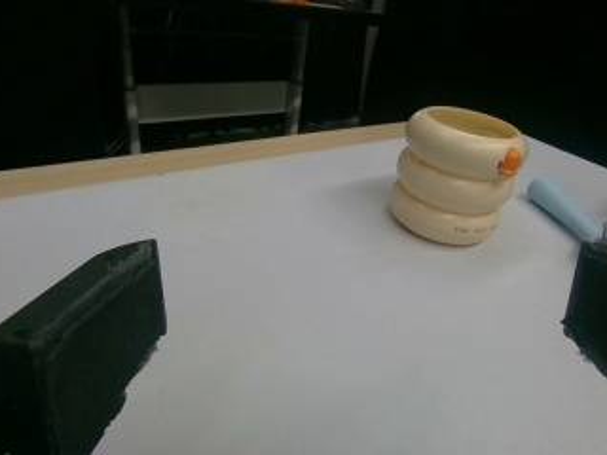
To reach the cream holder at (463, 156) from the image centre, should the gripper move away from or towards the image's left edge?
away from
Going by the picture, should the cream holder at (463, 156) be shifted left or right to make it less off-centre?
left
